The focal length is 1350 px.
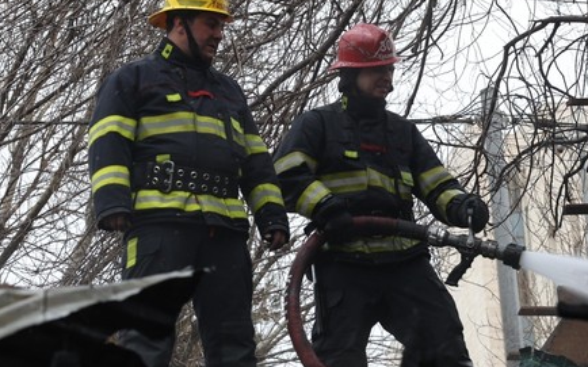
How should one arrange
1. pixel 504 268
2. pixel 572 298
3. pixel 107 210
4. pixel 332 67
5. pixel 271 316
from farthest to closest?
pixel 271 316, pixel 504 268, pixel 572 298, pixel 332 67, pixel 107 210

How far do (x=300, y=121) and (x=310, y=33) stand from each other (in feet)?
6.99

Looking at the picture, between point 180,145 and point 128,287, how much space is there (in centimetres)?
300

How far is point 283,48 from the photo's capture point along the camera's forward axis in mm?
8272

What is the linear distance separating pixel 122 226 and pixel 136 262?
0.50 ft

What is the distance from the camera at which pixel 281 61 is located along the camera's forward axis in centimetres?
828

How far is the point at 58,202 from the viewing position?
12.3 meters

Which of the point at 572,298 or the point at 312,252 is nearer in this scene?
the point at 312,252

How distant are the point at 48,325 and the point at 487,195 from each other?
7148 millimetres

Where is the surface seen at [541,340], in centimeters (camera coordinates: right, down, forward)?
(446, 284, 2415)

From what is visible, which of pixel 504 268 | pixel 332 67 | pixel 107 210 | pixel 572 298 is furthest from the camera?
pixel 504 268

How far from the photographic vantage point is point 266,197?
5.76 m

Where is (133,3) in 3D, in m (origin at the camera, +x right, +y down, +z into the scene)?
(-0.94, -1.06, 8.07)

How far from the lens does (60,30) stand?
831 centimetres

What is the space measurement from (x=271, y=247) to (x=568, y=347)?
28.4 ft

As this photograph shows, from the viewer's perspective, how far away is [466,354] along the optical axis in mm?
6031

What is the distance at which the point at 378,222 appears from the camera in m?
5.95

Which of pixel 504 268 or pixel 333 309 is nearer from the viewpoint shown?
pixel 333 309

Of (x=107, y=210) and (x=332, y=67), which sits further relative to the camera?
(x=332, y=67)

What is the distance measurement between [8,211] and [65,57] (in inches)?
161

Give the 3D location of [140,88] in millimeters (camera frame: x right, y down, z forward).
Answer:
(-632, -391, 5630)

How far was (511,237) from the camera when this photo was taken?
11.2 meters

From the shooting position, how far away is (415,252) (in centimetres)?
610
